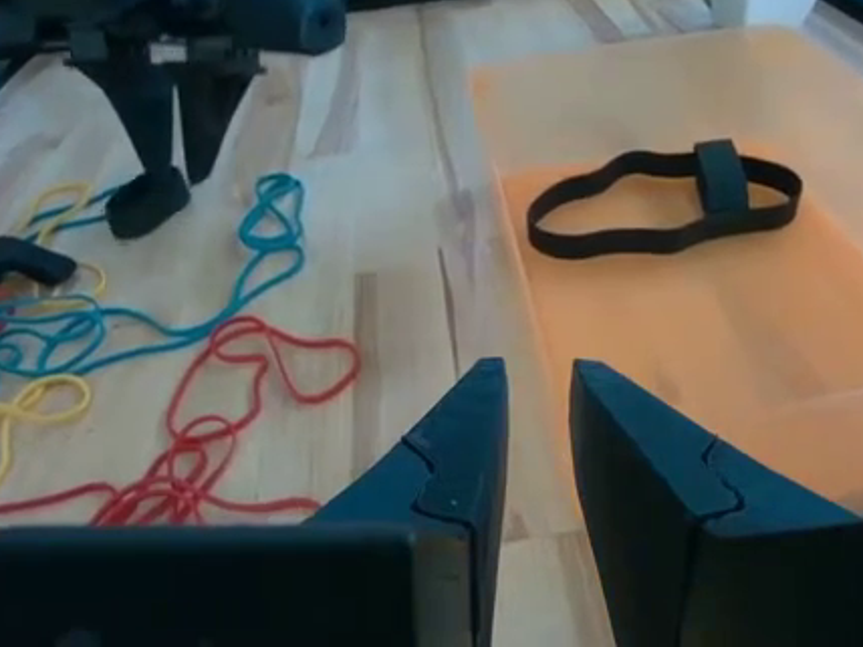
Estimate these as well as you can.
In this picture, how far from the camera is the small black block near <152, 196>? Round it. 38 centimeters from the camera.
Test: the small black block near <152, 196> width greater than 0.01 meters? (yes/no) Yes.
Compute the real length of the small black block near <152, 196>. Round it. Around 5 centimeters, longest side.
